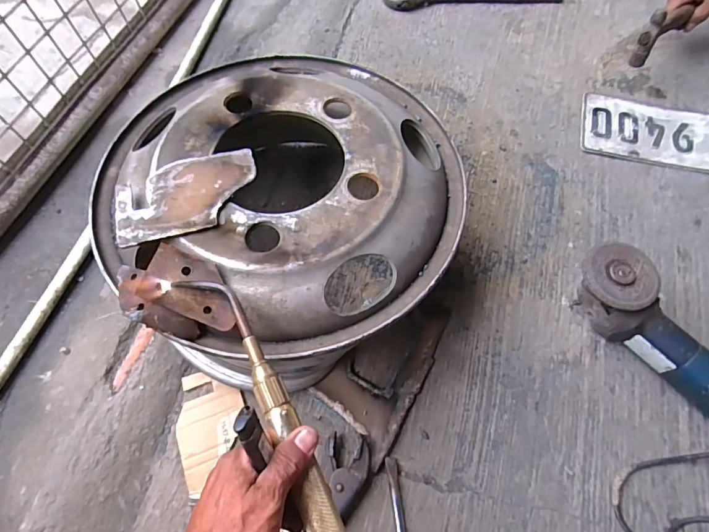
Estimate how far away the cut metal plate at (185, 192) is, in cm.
45.4
